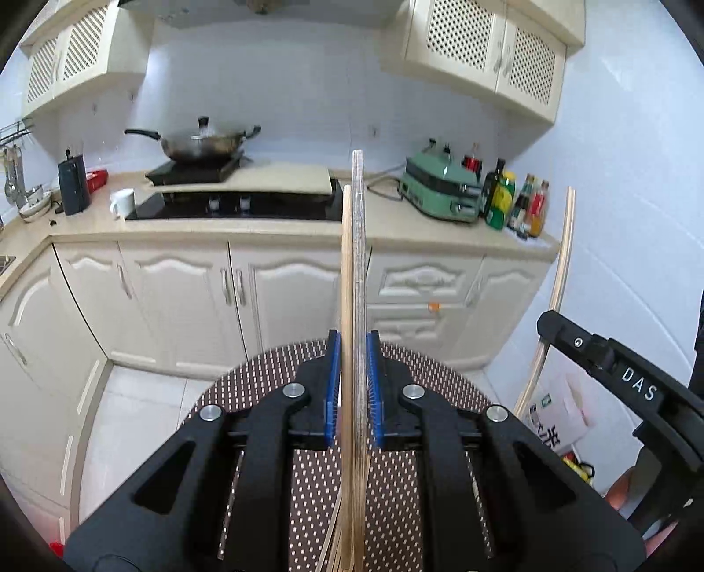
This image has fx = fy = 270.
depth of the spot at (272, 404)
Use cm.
7.1
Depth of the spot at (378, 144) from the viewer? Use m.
1.128
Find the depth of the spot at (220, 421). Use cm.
6.1
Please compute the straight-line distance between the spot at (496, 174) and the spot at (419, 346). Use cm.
77.7
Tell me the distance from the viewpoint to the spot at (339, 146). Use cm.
111.4
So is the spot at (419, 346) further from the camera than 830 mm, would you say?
Yes.
